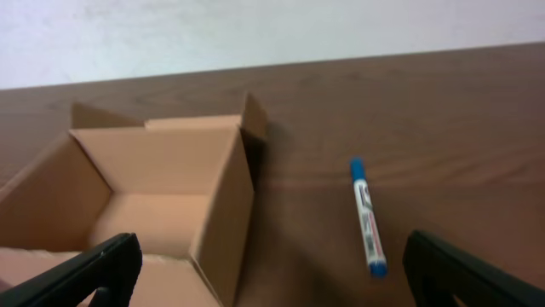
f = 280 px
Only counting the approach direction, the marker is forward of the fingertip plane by 13.0 cm.
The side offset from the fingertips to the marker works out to 9.1 cm right.
